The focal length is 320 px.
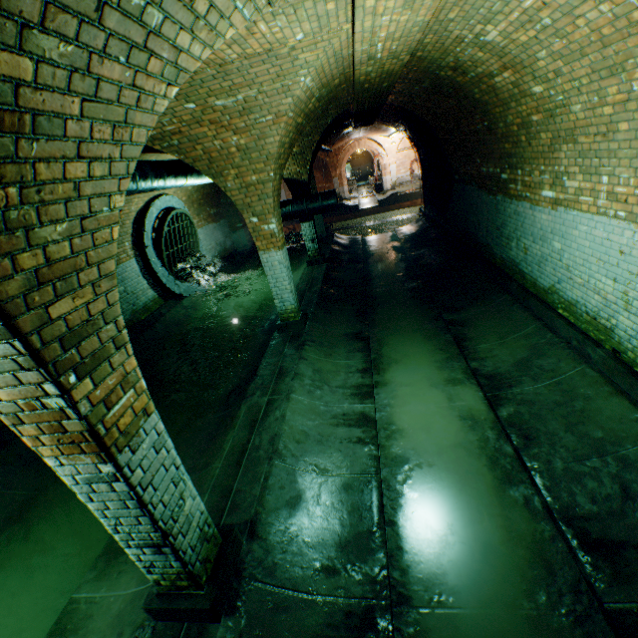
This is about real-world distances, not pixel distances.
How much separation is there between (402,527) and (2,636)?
14.1 feet

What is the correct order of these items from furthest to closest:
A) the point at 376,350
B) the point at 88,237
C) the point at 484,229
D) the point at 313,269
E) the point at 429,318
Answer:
1. the point at 313,269
2. the point at 484,229
3. the point at 429,318
4. the point at 376,350
5. the point at 88,237

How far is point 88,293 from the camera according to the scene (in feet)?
5.92

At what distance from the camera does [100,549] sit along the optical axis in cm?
393

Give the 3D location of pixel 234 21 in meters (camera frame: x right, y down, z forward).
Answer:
(-0.54, -1.90, 2.04)

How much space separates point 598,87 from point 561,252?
225 centimetres

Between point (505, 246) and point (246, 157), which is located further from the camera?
point (505, 246)

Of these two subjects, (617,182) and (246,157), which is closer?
(617,182)

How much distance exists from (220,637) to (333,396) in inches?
126

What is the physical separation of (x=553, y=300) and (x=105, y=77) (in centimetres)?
624

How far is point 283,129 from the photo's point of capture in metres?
4.93

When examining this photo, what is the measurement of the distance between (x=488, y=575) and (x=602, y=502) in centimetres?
134

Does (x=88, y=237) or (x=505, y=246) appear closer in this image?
(x=88, y=237)

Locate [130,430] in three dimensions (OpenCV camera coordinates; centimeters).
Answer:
(-124, 73, 209)

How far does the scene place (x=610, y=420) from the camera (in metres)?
3.68

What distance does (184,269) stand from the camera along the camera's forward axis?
11.6 meters

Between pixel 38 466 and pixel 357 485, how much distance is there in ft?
17.5

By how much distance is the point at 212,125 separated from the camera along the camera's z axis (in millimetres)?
4660

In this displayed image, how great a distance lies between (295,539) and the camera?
129 inches

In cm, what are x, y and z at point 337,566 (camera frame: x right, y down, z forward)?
(18, 239, 308)

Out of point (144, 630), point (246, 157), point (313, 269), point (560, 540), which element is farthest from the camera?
point (313, 269)

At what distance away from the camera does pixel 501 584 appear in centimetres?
283

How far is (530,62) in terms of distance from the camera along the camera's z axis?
12.5ft
